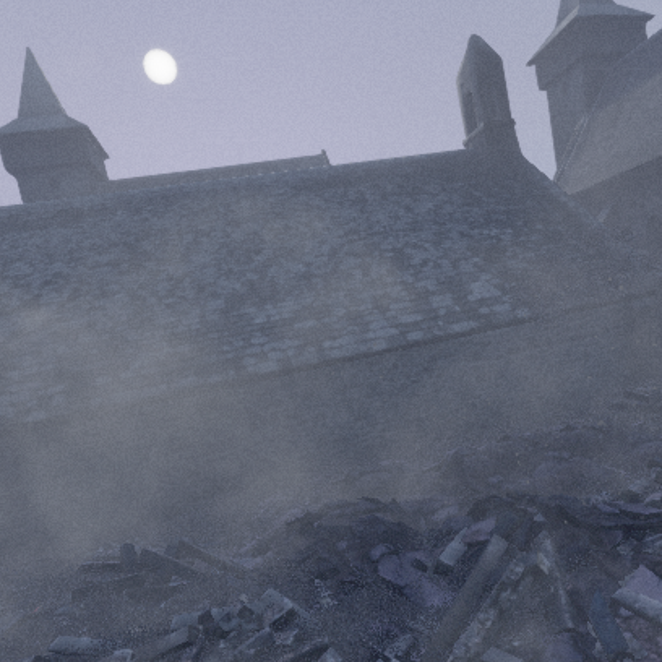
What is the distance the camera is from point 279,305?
13871mm

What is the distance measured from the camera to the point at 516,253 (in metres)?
15.1

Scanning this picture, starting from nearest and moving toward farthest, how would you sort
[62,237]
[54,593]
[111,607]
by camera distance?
1. [111,607]
2. [54,593]
3. [62,237]

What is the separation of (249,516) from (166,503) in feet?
9.87

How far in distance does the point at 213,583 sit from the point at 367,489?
3.07 meters

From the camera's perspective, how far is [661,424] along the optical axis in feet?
32.2

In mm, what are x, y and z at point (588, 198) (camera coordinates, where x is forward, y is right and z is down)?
(22241, 11462, -5835)

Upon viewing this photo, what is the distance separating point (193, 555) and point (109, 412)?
4297 millimetres

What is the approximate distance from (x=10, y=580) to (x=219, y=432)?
4.58m

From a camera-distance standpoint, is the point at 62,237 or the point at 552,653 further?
the point at 62,237

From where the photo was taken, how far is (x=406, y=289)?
14.2 meters

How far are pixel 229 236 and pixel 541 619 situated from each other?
1358 centimetres

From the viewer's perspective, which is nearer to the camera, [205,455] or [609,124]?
[205,455]

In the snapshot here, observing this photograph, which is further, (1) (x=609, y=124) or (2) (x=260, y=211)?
(1) (x=609, y=124)

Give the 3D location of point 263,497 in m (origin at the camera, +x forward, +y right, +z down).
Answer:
(12.31, -1.53, 3.96)

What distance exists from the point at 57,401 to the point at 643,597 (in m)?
11.5

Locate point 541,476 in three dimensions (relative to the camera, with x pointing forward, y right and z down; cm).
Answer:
(858, 370, 255)

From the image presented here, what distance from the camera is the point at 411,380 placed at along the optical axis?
12.9 m

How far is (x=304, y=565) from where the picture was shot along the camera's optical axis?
749 cm

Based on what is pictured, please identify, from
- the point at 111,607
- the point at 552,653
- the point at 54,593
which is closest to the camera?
the point at 552,653

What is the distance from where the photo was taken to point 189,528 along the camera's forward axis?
1061cm

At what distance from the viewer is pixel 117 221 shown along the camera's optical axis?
17.3 meters

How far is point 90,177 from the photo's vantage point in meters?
29.6
